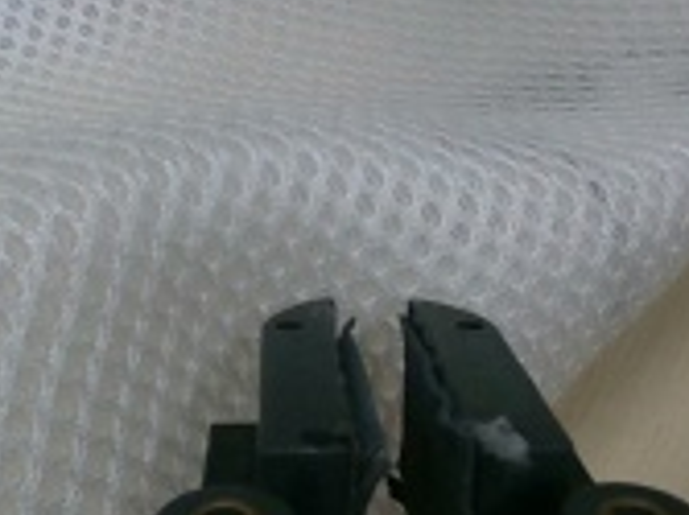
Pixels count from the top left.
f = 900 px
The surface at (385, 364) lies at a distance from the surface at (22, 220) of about 4.4 cm.
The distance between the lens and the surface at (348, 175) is 10.7 cm.
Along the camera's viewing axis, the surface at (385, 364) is 10.4 cm out.
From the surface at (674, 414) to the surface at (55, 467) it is 9.4 cm.
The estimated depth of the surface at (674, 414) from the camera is 13.9 cm.
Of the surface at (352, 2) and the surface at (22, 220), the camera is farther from the surface at (352, 2).
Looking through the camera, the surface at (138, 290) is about 9.8 cm away.
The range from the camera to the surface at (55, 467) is 9.0 cm.
